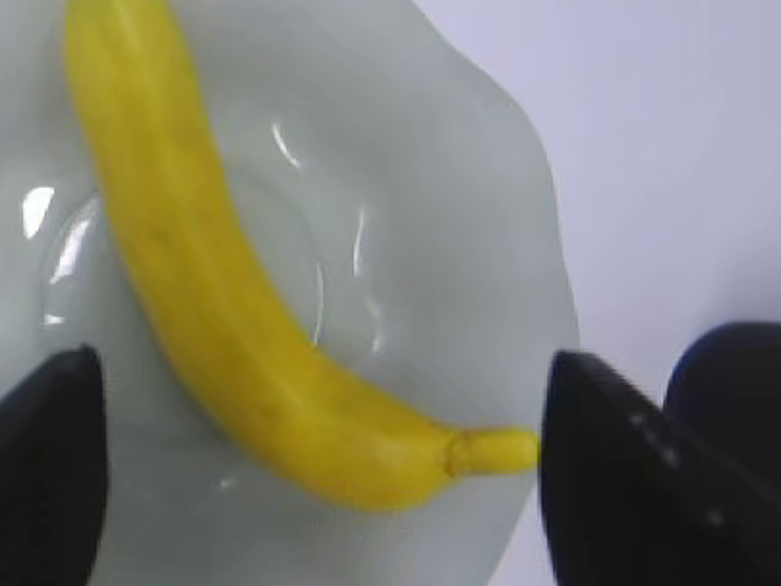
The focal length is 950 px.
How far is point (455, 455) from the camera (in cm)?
26.8
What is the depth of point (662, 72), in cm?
36.5
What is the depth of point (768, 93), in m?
0.375
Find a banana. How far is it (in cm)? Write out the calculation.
Position in the image: (308, 416)
Opposite edges: (64, 57), (431, 496)
Size in pixels = sqrt((431 - 64)**2 + (496 - 57)**2) = 572 px
Actual size ~ 16.2 cm
Depth = focal length * actual size / size in pixels = 950 * 16.2 / 572 = 26.9 cm
